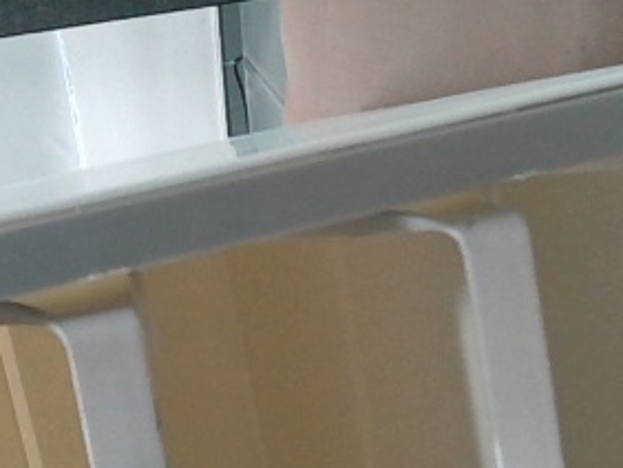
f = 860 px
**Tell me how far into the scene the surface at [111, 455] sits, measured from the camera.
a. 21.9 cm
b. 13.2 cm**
b

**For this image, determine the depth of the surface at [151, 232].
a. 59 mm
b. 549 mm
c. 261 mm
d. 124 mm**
d

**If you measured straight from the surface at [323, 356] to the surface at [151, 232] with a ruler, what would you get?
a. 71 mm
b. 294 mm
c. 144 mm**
c

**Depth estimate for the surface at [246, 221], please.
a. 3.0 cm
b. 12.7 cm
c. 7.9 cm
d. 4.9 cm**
b

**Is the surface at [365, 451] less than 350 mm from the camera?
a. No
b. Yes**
b

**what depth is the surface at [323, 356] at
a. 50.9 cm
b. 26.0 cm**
b

